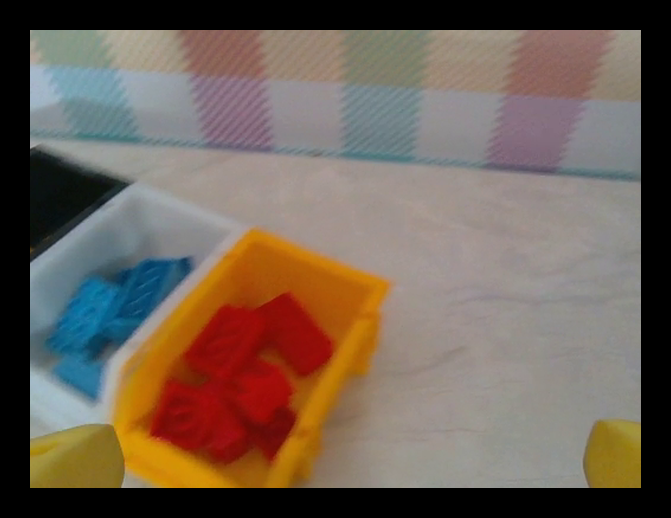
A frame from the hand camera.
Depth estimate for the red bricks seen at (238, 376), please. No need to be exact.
315 millimeters

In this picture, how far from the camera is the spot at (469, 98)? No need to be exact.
509 millimeters

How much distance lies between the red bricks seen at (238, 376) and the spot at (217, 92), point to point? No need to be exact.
363 millimeters

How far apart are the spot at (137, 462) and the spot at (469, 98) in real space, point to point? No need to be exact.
463 millimeters

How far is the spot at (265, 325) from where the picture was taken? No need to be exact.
358 millimeters

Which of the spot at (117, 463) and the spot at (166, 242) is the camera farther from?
The spot at (166, 242)

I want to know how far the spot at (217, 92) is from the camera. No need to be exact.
544 millimeters

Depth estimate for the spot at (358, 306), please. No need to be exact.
335 millimeters

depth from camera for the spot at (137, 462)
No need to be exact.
284 millimeters

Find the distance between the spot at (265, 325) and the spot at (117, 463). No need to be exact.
267 millimeters

